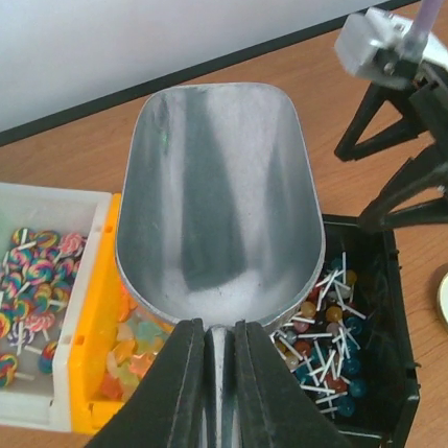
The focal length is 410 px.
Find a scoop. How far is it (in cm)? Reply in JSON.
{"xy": [219, 228], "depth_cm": 12.9}
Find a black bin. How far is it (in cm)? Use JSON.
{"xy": [382, 419], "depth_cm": 30.3}
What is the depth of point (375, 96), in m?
0.287
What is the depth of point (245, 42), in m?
0.586
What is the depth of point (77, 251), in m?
0.384
